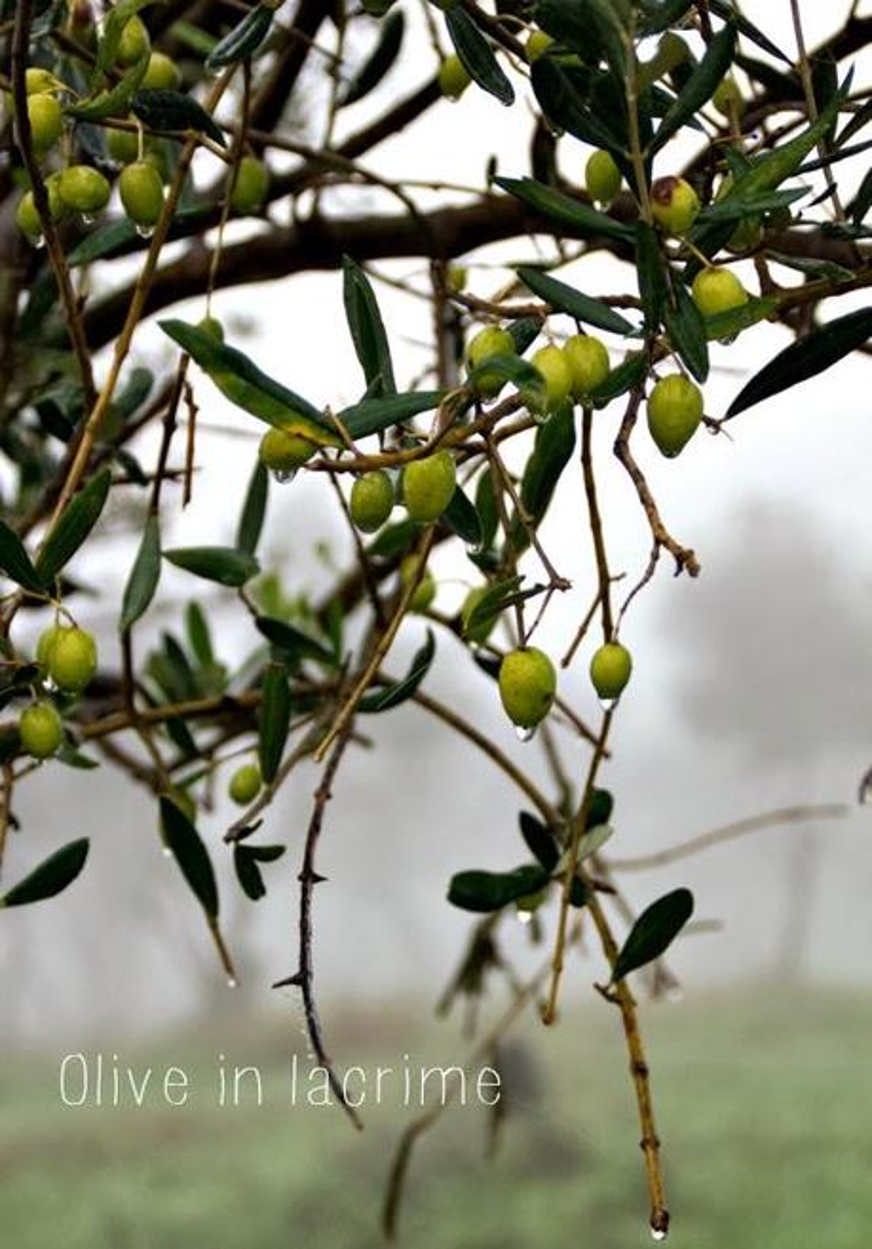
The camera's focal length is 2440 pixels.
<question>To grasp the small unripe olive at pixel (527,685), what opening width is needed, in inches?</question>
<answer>Around 0.6 inches across.</answer>
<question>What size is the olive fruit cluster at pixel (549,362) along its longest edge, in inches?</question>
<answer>About 1.4 inches.</answer>
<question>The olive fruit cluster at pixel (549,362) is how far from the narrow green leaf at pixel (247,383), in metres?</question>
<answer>The distance is about 0.081 metres.</answer>
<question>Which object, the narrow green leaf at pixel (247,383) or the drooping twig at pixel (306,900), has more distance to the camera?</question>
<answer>The more distant is the drooping twig.</answer>
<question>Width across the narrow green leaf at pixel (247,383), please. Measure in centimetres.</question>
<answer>I'd estimate 1.0 centimetres.</answer>
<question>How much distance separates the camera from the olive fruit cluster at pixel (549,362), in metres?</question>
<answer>The olive fruit cluster at pixel (549,362) sits about 0.624 metres away.</answer>
